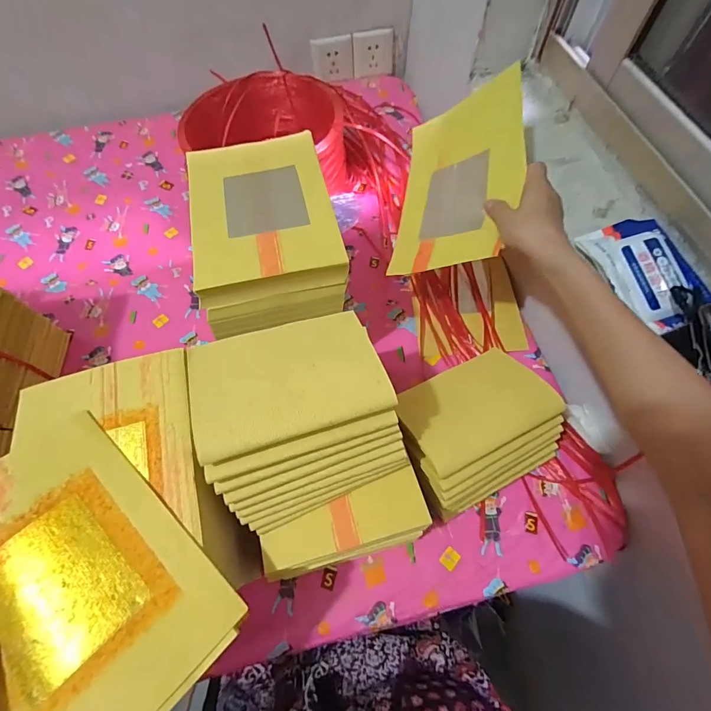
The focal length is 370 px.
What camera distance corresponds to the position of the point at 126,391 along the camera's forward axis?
0.356m

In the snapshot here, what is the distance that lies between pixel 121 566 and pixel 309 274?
30.2 centimetres

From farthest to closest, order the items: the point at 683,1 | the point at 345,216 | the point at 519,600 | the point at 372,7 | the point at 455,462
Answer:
1. the point at 519,600
2. the point at 372,7
3. the point at 345,216
4. the point at 683,1
5. the point at 455,462

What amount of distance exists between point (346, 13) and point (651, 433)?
2.915ft

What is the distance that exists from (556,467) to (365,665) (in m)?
0.353

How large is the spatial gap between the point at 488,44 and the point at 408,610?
0.794 meters

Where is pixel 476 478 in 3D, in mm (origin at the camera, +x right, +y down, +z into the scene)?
(128, 130, 398)

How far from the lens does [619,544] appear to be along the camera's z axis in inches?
17.43

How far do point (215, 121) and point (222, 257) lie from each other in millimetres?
374

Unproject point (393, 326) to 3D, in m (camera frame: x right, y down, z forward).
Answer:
(0.059, -0.045, 0.580)

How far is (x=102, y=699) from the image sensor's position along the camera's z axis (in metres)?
0.250

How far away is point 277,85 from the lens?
26.06 inches

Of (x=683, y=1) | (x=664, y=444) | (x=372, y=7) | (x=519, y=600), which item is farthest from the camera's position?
(x=519, y=600)

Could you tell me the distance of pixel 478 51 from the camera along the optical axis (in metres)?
0.586

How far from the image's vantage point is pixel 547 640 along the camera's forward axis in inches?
31.68

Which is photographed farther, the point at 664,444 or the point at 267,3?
the point at 267,3

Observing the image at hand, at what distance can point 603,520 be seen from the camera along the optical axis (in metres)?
0.444

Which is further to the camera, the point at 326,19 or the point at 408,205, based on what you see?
the point at 326,19

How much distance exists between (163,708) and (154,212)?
698mm

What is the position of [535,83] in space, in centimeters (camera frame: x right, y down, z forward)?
(28.9, -43.5, 60.0)

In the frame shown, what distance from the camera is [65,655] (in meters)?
0.259

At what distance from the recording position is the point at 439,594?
42.4cm

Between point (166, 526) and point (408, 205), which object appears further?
point (408, 205)
